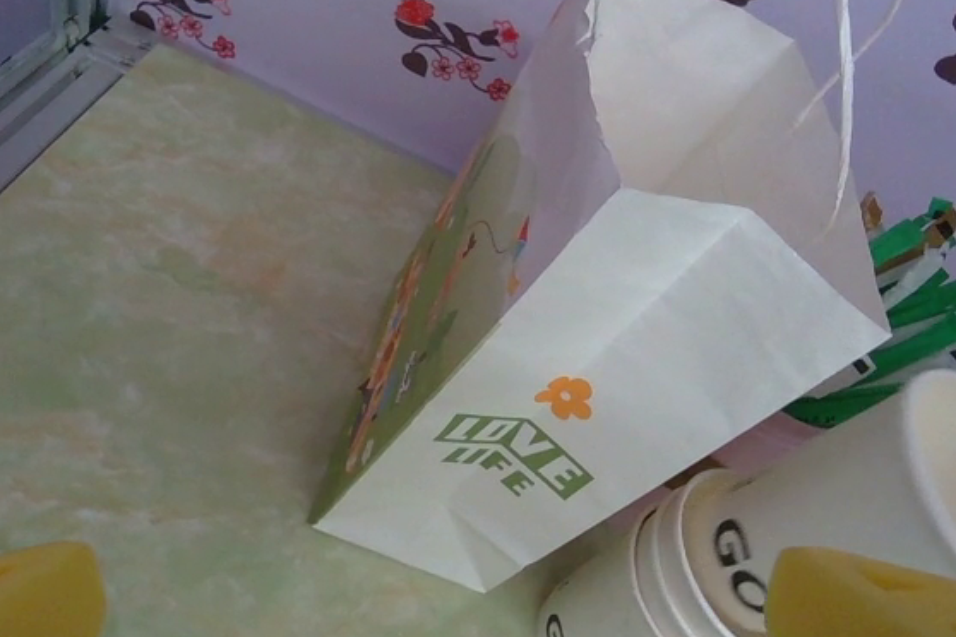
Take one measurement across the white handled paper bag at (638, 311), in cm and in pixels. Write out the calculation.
Actual size: about 32.7 cm
Edges: (473, 588), (796, 49)
Size in pixels = sqrt((796 - 473)^2 + (588 - 49)^2) = 628 px
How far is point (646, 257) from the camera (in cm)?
21.1
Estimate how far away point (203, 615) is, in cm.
32.2
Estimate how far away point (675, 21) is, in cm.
32.9
